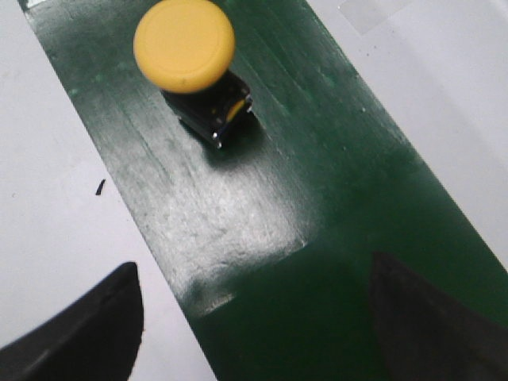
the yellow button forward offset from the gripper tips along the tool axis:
5.7 centimetres
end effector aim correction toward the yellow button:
left: 2.8 centimetres; up: 6.9 centimetres
